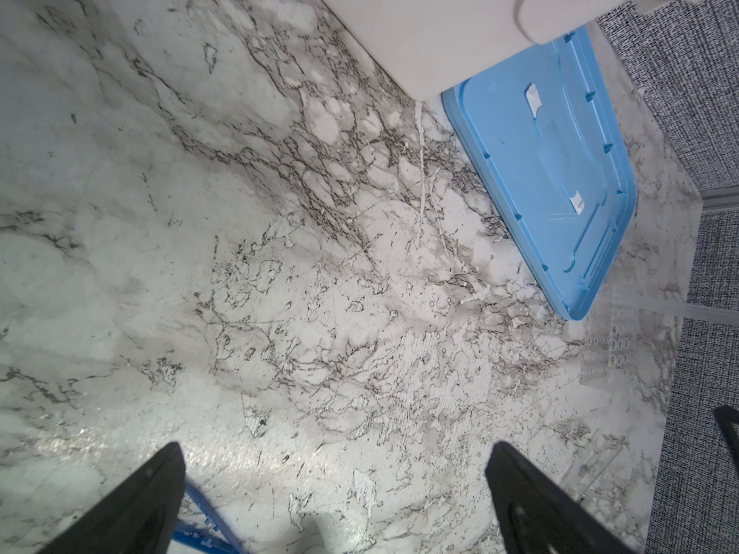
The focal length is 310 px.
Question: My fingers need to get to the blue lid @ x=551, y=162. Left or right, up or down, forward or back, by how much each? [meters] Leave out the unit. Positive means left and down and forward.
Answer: [-0.261, -0.044, +0.322]

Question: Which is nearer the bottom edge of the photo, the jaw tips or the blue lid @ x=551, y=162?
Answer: the jaw tips

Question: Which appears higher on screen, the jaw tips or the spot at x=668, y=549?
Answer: the jaw tips

